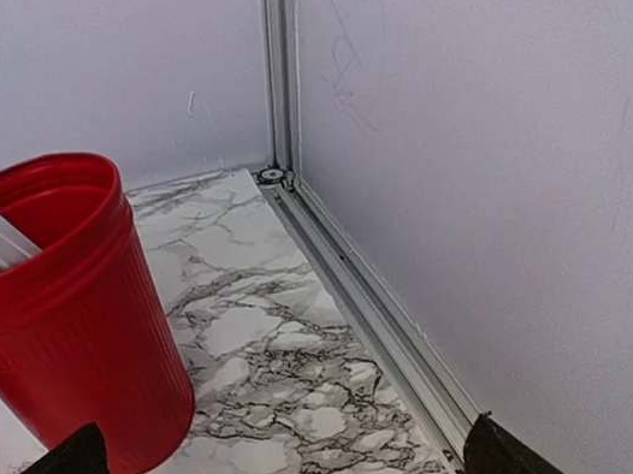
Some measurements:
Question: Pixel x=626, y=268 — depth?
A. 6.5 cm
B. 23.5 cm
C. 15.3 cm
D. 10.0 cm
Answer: C

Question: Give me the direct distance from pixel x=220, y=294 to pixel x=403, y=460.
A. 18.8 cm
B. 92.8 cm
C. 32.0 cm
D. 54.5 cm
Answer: A

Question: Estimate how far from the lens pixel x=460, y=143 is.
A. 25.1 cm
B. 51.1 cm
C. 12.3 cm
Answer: A

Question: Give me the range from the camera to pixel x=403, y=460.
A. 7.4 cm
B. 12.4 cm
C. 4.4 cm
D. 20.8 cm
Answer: D

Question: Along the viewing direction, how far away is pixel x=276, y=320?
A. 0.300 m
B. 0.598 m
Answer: A

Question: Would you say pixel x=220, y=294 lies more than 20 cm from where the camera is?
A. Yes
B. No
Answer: A

